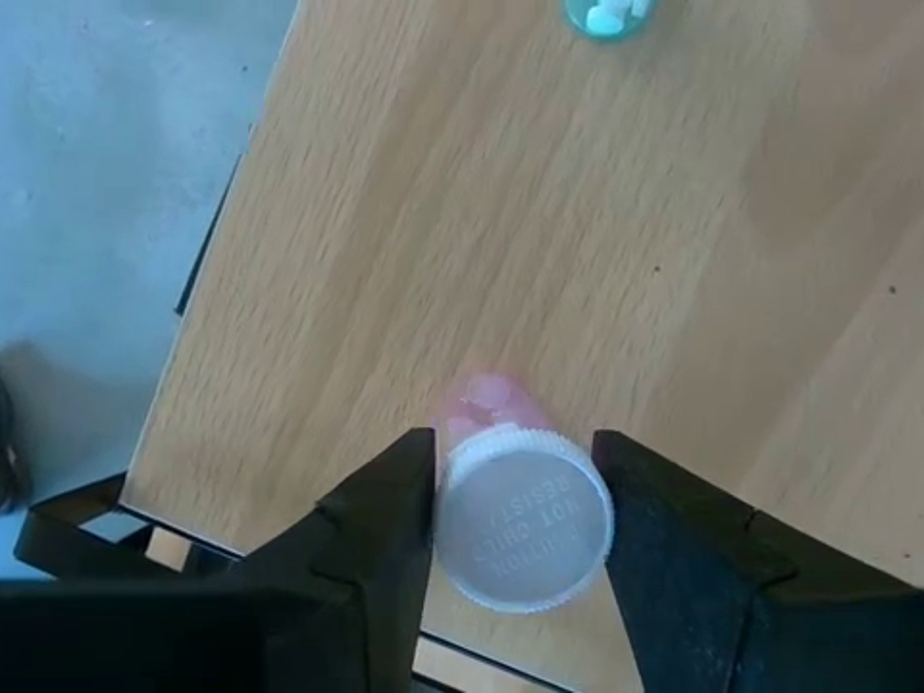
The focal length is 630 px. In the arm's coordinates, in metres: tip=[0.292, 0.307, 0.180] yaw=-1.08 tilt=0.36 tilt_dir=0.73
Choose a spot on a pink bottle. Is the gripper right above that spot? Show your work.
Pink bottle: pixel (520, 518)
Going straight down, the gripper lands at: (525, 460)
Offset right in the image ≈ 0.000 m
Offset up in the image ≈ -0.004 m
Image right, in the arm's axes = (cos(yaw), sin(yaw)) = (cos(-1.08), sin(-1.08)) = (0.471, -0.882)
Image up, in the arm's axes = (-sin(yaw), cos(yaw)) = (0.882, 0.471)
Move = offset right · image right + offset up · image up = 0.000 · (0.471, -0.882) + (-0.004) · (0.882, 0.471) = (-0.004, -0.002) m
Goal = tip + move = (0.292, 0.307) + (-0.004, -0.002) = (0.288, 0.305) m
Length of the move = √((-0.004)² + (-0.002)²) = 0.004 m
Lined up (within 0.02 m)? 0.004 < 0.02, so yes
